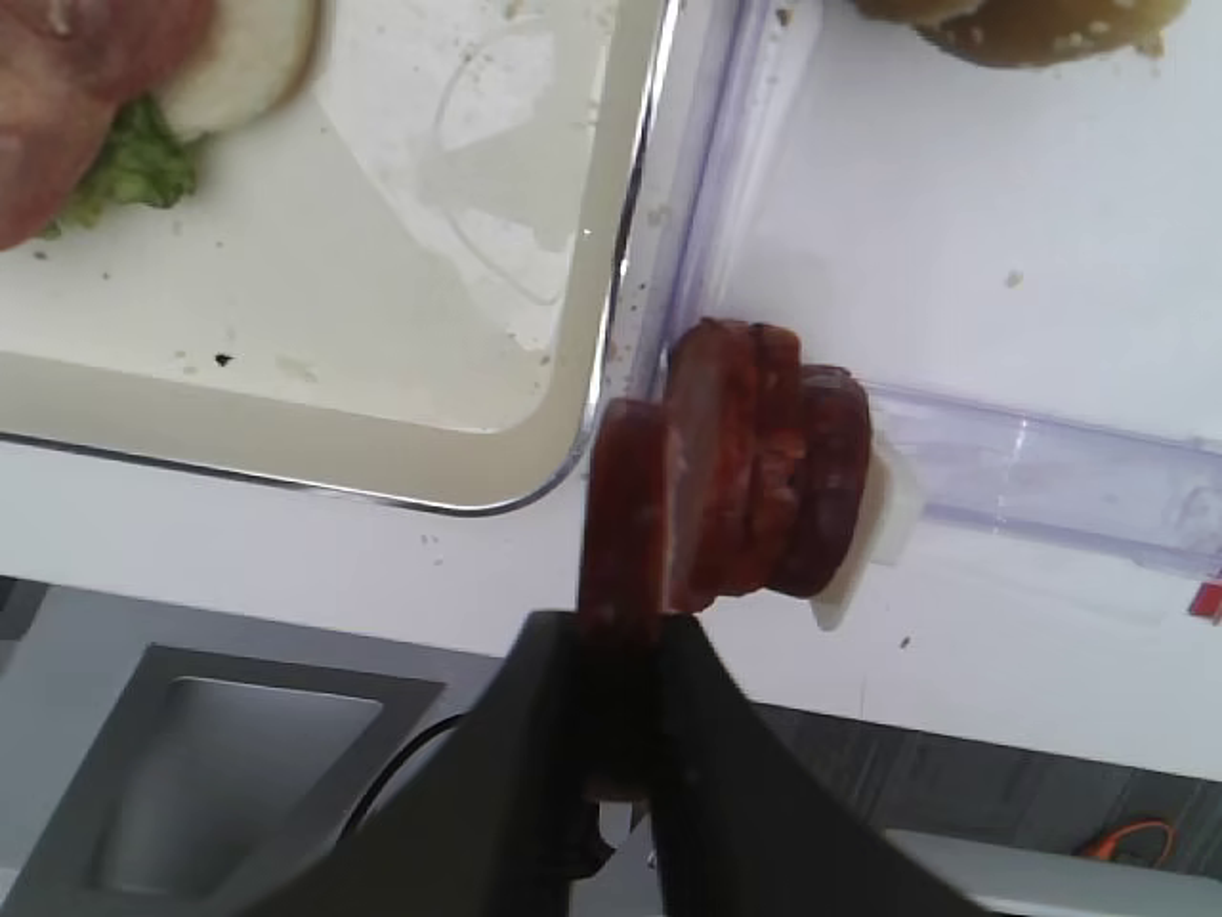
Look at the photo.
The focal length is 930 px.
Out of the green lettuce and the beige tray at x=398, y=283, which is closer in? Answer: The green lettuce.
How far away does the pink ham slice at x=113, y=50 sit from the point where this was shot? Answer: Roughly 0.175 meters.
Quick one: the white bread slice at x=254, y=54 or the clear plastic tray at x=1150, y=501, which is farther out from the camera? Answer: The clear plastic tray.
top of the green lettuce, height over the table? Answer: Roughly 0.023 meters.
